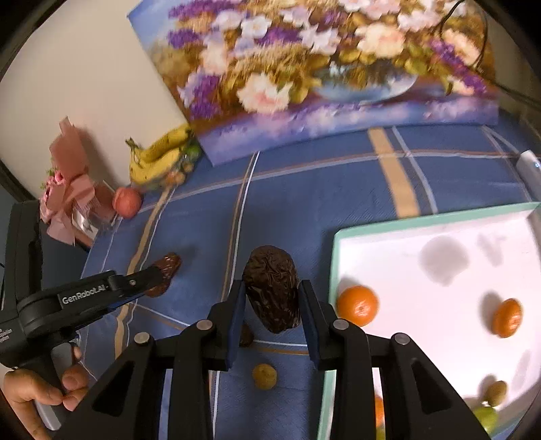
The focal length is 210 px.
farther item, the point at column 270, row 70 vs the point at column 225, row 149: The point at column 225, row 149.
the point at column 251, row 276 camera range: 11.7 cm.
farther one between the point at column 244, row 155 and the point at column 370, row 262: The point at column 244, row 155.
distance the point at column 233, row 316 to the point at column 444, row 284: 18.6 cm.
